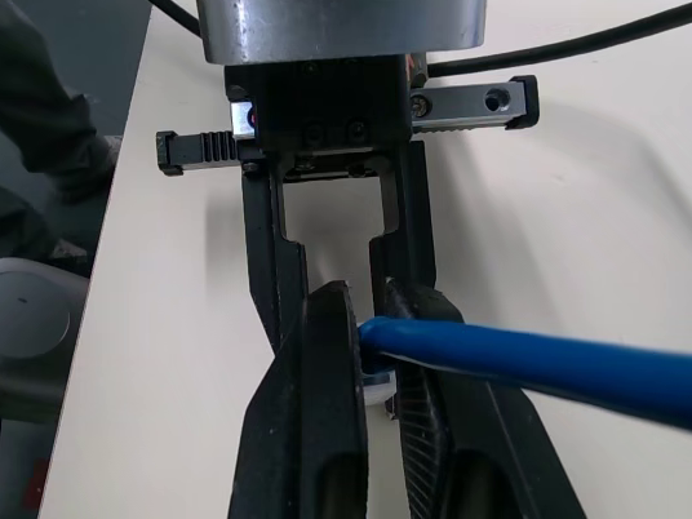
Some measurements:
I want to know how far the spot at [155, 96] is from the camera. -> It's about 22.1 cm away.
At what distance from the camera does the spot at [382, 115] appear? -> Estimated at 11.5 cm.
the depth at the spot at [320, 359]? -> It's roughly 7.0 cm from the lens.
In this picture, how far from the camera is the spot at [555, 244]? -> I'd estimate 18.7 cm.
How far does the camera sit from the spot at [448, 386]? -> It's roughly 6.7 cm from the lens.
Depth of the spot at [204, 229] from the viewer? -> It's roughly 18.8 cm from the lens.
the depth at the spot at [152, 407]? -> It's 15.8 cm away.
Measure how far the spot at [448, 386] and the spot at [155, 96] are from each other. -> My estimate is 20.3 cm.
